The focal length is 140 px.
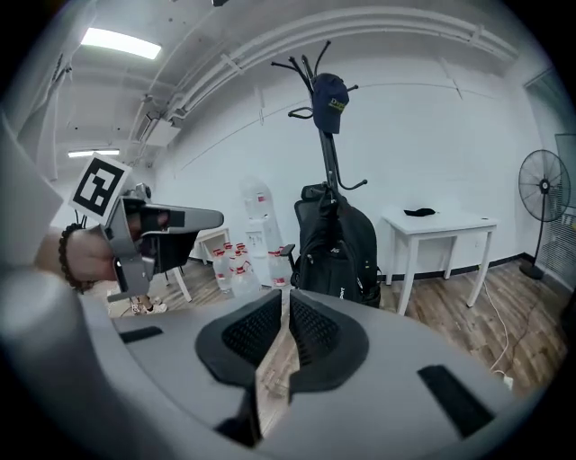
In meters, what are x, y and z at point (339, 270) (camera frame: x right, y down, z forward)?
(0.180, 0.155, 0.444)

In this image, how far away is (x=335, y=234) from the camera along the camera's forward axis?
487 millimetres

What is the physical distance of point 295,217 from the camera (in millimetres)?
1549

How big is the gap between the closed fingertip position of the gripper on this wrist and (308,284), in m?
0.401

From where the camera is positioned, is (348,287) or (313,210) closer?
(348,287)

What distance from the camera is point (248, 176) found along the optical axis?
1527mm

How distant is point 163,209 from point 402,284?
1802 mm

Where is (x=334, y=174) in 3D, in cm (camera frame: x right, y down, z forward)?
(18.0, -20.2, 49.6)

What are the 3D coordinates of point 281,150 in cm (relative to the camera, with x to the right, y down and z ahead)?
(-7.8, -87.5, 144.1)

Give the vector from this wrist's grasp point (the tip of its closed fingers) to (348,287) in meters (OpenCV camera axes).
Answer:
(0.211, 0.151, 0.307)

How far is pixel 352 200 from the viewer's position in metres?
1.264

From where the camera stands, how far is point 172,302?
4.495 feet

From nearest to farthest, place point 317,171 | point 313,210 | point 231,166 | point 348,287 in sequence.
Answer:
point 348,287 < point 313,210 < point 317,171 < point 231,166

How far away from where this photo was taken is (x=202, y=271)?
7.187 ft

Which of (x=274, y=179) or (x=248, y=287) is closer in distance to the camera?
(x=248, y=287)

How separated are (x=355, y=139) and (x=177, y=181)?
3430mm

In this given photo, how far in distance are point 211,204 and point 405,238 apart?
266.8cm

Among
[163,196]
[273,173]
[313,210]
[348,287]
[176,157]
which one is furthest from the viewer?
[163,196]

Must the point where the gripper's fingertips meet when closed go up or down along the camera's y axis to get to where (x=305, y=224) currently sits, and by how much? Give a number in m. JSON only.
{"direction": "up", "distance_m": 0.062}

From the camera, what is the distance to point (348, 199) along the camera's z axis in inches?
50.14

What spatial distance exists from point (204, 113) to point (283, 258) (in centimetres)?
283.2

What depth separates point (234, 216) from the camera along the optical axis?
75.74 inches

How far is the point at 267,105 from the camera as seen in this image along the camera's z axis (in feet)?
4.494

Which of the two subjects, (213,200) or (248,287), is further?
(213,200)

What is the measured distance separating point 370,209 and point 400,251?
0.535 m

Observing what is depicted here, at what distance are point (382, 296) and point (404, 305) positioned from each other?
36.9 centimetres

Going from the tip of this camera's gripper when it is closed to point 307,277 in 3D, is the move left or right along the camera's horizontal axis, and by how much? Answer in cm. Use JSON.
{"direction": "right", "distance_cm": 7.6}
